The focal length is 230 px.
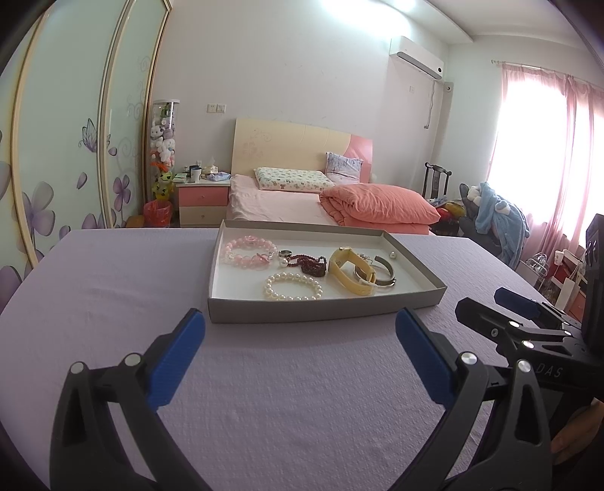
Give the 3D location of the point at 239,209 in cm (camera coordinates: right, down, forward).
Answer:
(-38.7, -23.1, 140.0)

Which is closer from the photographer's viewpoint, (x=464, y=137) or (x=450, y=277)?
(x=450, y=277)

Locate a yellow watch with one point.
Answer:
(349, 270)

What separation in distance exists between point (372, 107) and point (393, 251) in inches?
96.42

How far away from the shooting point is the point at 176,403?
136 millimetres

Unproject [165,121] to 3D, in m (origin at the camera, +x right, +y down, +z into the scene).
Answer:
(-1.153, -1.063, 1.506)

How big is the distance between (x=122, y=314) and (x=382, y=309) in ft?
1.03

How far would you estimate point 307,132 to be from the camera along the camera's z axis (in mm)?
2085

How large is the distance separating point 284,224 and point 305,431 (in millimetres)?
335

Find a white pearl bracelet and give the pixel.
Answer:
(293, 287)

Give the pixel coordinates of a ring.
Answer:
(284, 254)

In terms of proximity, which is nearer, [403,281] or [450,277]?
[403,281]

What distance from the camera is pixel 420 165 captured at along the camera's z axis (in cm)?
277.2

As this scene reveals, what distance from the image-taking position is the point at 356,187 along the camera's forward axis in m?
1.42

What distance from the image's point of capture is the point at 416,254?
0.47 m

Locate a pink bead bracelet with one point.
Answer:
(247, 252)

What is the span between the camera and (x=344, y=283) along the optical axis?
319 millimetres

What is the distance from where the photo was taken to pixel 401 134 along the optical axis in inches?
97.16

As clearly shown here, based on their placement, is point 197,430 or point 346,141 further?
point 346,141

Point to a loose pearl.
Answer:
(393, 256)

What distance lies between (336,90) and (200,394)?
258.8cm

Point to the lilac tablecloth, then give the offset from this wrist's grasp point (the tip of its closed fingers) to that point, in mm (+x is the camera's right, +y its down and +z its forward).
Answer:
[113,302], offset (-227, 34, 77)

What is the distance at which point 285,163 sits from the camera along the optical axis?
7.074ft
